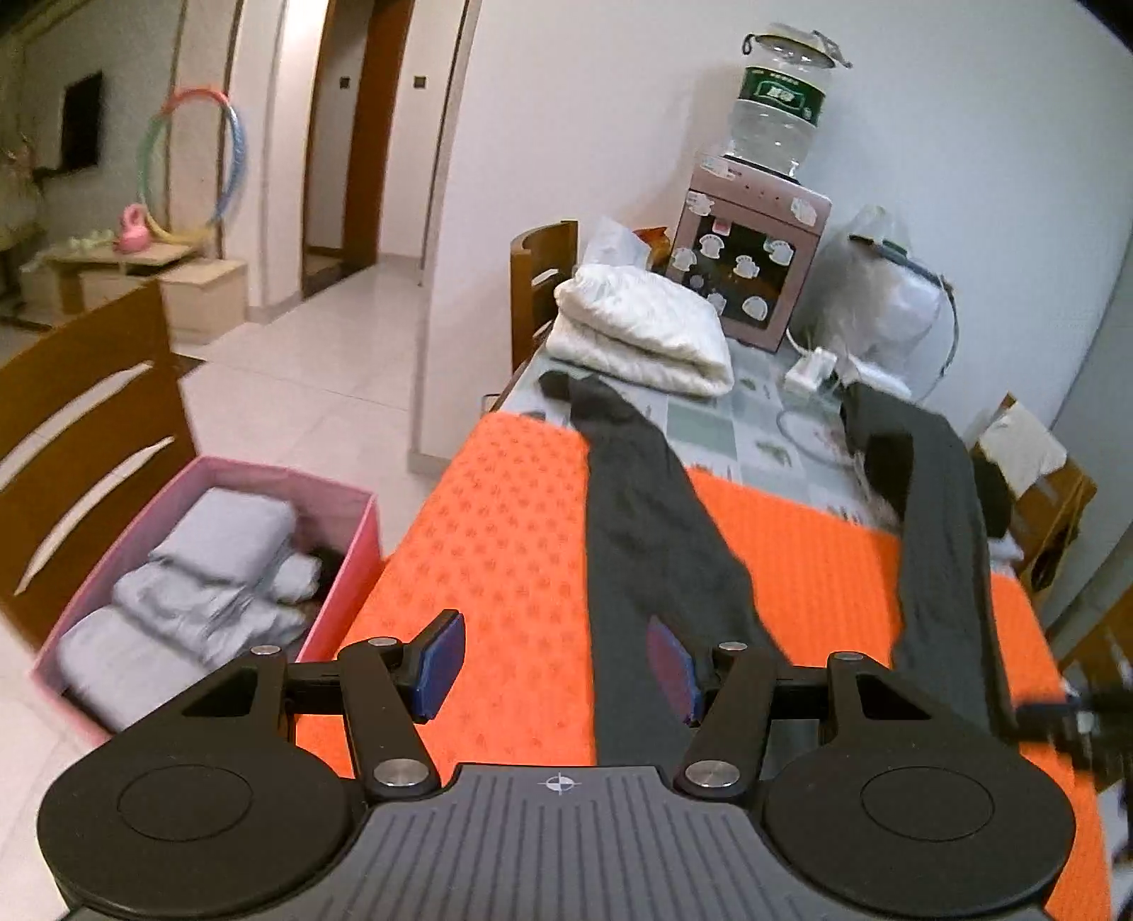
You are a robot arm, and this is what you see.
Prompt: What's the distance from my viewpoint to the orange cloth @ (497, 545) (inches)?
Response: 17.1 in

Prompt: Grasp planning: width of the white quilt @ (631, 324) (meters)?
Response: 0.252 m

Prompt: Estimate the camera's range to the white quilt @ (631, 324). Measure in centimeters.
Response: 66.6 cm

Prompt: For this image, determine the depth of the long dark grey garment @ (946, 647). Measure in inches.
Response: 16.5 in

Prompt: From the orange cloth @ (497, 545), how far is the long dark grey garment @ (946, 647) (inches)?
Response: 18.0 in

